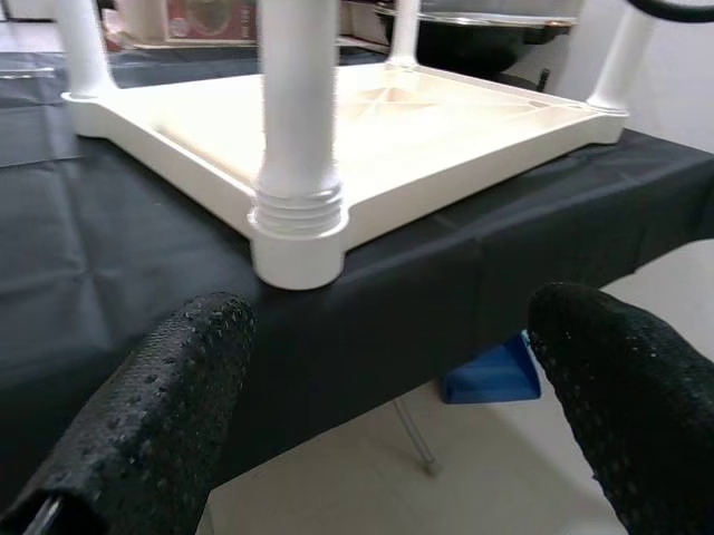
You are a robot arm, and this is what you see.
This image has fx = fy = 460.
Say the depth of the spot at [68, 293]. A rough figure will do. 0.25 m
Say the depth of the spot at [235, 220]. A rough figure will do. 0.31 m
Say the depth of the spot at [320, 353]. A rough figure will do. 0.27 m
